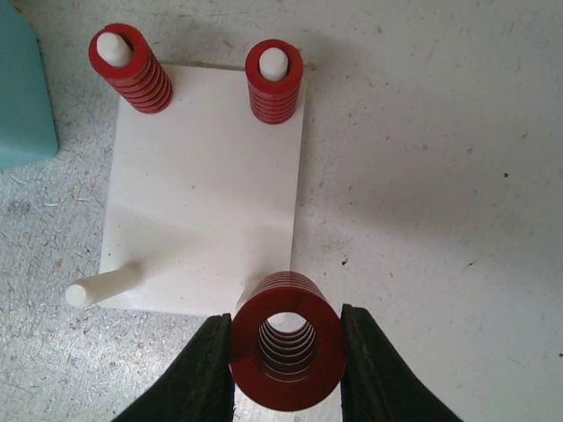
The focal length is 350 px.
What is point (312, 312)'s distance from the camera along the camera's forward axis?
0.09m

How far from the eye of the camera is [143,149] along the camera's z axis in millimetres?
233

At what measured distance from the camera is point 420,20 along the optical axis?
0.809ft

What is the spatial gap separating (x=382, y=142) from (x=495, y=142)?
0.08 m

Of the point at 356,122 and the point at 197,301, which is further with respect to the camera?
the point at 356,122

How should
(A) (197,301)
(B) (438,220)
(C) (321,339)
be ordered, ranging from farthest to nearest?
(B) (438,220), (A) (197,301), (C) (321,339)

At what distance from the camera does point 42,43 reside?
9.32 inches

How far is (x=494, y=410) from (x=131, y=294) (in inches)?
9.90

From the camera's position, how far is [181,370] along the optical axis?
6.2 cm

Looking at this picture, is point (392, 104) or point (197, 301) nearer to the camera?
point (197, 301)

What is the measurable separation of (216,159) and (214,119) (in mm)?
28

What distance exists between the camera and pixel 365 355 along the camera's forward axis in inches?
2.63

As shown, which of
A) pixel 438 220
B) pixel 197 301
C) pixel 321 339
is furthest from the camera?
pixel 438 220

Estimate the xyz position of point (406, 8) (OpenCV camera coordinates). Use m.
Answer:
(0.090, -0.145, 0.247)

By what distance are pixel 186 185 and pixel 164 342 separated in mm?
105

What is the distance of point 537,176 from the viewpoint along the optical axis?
24.4cm

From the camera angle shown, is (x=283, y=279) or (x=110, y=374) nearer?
(x=283, y=279)

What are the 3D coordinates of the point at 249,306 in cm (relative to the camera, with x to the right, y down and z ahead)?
(-0.8, 2.5, 9.1)

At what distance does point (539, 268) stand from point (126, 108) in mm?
304

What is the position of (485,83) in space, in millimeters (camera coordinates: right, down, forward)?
(145, -90, 246)

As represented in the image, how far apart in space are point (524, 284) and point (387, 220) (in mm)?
105

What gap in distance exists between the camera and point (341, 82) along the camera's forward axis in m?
0.24

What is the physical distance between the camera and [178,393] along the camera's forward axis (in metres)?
0.06
